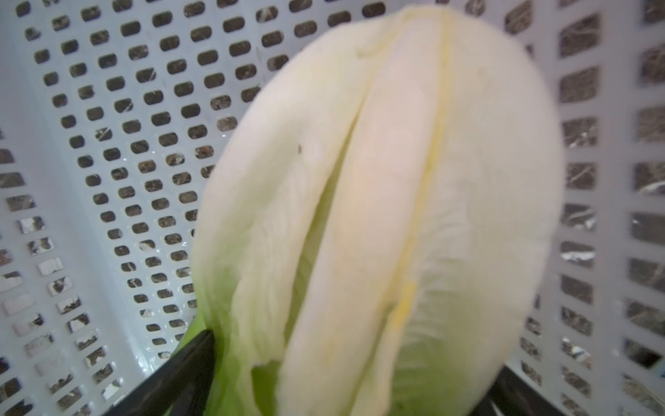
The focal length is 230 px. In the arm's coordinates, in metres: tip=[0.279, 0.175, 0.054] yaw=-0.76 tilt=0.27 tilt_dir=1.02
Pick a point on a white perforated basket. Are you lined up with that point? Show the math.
White perforated basket: pixel (132, 81)
Where the gripper would land: (332, 288)
Gap right in the image ≈ -0.096 m
Gap up in the image ≈ 0.101 m
Image right, in the arm's axes = (cos(yaw), sin(yaw)) = (cos(-0.76), sin(-0.76)) = (0.725, -0.689)
Image up, in the arm's axes = (-sin(yaw), cos(yaw)) = (0.689, 0.725)
Move = gap right × image right + gap up × image up = -0.096 × (0.725, -0.689) + 0.101 × (0.689, 0.725) = (0.000, 0.139) m
Target = tip + move = (0.279, 0.175) + (0.000, 0.139) = (0.279, 0.314) m
Length of the move = √(0.000² + 0.139²) = 0.139 m
Lined up (within 0.02 m)? 0.139 ≥ 0.02, so no
